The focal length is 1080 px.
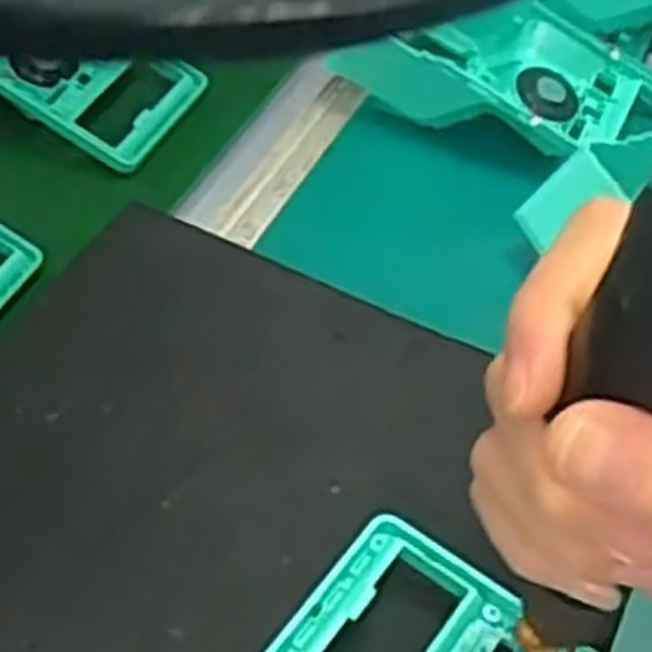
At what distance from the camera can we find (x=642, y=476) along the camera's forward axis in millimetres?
201

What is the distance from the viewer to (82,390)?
0.411 meters

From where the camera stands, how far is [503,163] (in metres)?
0.542

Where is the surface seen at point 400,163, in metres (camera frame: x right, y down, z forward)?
(0.038, -0.083, 0.548)

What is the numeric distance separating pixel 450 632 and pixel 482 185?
264 millimetres

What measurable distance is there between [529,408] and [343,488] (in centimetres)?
18.5

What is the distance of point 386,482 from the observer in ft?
1.300

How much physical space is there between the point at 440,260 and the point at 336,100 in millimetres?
113

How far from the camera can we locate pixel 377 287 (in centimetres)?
50.7

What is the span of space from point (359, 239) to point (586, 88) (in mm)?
151

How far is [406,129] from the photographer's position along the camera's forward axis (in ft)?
1.826

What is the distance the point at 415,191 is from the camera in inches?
21.32

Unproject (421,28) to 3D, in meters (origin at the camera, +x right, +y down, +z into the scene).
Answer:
(0.052, -0.163, 0.587)

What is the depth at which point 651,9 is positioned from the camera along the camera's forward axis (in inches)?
21.59

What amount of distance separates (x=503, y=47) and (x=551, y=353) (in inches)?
15.67

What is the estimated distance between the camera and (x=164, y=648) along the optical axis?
353mm

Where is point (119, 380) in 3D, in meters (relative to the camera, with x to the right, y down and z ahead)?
(-0.080, 0.021, 0.417)
